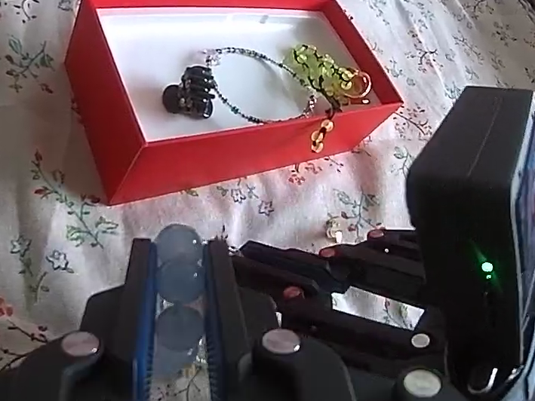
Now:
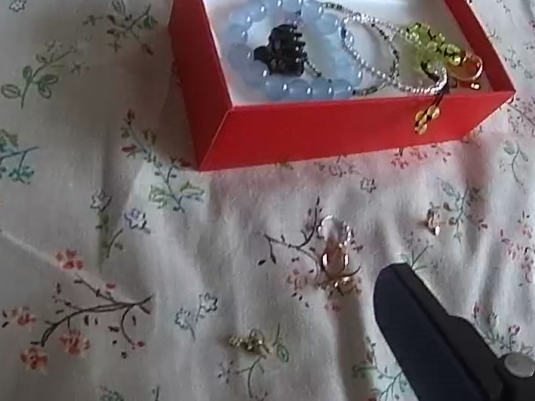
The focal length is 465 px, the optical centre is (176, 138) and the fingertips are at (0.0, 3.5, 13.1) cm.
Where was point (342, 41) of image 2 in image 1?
[239, 70]
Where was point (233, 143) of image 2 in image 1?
[144, 176]
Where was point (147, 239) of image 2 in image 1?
[71, 278]
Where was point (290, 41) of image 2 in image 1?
[201, 82]
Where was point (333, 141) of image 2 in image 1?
[236, 164]
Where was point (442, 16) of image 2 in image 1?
[328, 37]
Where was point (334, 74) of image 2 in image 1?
[236, 103]
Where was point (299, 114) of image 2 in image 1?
[206, 144]
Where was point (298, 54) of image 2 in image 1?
[207, 93]
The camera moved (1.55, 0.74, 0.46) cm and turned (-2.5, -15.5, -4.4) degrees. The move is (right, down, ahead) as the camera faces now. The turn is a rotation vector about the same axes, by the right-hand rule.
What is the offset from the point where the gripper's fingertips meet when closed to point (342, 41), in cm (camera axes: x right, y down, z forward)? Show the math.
Same point in image 1: (239, 70)
Lens distortion: too large to triangulate
Depth by eye ≈ 20.9 cm
Right of the camera ≈ 8.0 cm
Down from the camera ≈ -4.6 cm
From the fingertips = (right, down, depth) − fingertips = (8.0, -4.6, 20.9) − (0.0, 3.5, 13.1) = (8.0, -8.1, 7.8) cm
Would closing now pinch that exact spot? no
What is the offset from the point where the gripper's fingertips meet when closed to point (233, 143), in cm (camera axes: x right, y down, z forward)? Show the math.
Same point in image 1: (144, 176)
Lens distortion: small
Without the rotation = (144, 176) rotated by (2.5, 15.5, 4.4) degrees = (269, 158)
Parallax in x = 269 − 233 = 36 px
Pixels from centre = 269 − 176 = 93 px
Depth = (focal length × move right − pixels from centre × move ahead) / parallax = (465 × 1.55 − 93 × 0.46) / 36 = (720.75 − 42.78) / 36 = 677.97 / 36 = 18.8 cm
Right of the camera = (x − centre x) × depth / focal length = (233 − 176) × 18.8 / 465 = 2.3 cm
Down from the camera = (y − centre y) × depth / focal length = (143 − 138) × 18.8 / 465 = 0.2 cm
From the fingertips = (right, down, depth) − fingertips = (2.3, 0.2, 18.8) − (0.0, 3.5, 13.1) = (2.3, -3.3, 5.7) cm
Would closing now pinch that exact spot? no
